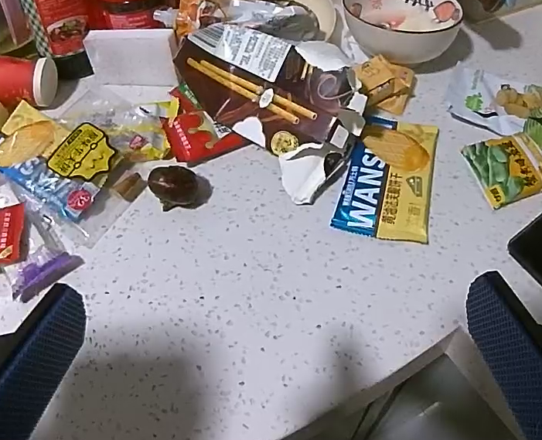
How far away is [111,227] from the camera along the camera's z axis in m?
0.362

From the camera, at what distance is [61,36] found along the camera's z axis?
0.445m

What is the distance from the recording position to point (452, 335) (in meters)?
0.298

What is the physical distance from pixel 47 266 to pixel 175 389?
135 mm

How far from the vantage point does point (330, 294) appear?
12.55 inches

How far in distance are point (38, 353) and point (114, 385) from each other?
0.716 ft

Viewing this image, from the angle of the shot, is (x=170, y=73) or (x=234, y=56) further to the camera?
(x=170, y=73)

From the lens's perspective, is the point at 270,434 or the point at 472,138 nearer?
the point at 270,434

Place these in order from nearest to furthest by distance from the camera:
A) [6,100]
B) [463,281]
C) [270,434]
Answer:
[270,434]
[463,281]
[6,100]

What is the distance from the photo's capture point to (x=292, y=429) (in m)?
0.264

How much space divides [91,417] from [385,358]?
189 millimetres

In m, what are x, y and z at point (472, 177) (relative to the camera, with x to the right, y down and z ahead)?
(0.168, -0.032, 0.372)

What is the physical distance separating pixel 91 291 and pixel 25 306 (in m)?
0.055

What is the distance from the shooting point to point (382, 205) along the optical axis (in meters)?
0.352

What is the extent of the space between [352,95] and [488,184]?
0.133m

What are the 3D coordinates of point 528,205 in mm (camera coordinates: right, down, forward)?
(210, -6, 349)

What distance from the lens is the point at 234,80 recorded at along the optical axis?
1.291 feet

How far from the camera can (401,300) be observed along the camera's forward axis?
31.1cm

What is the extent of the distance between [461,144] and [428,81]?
0.095 m

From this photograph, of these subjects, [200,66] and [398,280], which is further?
[200,66]

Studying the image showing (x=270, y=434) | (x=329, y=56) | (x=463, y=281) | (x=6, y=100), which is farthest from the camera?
(x=6, y=100)

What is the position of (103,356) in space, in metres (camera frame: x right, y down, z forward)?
(-0.111, 0.094, 0.297)

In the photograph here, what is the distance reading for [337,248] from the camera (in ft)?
1.117
